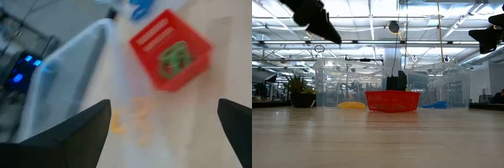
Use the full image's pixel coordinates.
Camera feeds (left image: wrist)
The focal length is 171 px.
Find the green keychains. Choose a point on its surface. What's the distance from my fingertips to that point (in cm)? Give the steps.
Where the fingertips would meet: at (163, 105), depth ≈ 11.0 cm
Green keychains: at (174, 62), depth ≈ 33.5 cm
Ahead = object depth - fingertip depth = 33.5 - 11.0 = 22.5 cm
Right of the fingertips ≈ 4.4 cm
Down from the fingertips ≈ -4.5 cm
Total distance = √(ahead² + right² + down²) = √(22.5² + 4.4² + (-4.5)²) = 23.4 cm
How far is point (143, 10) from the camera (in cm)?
45.1
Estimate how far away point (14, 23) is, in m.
2.262
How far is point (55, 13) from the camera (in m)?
2.742
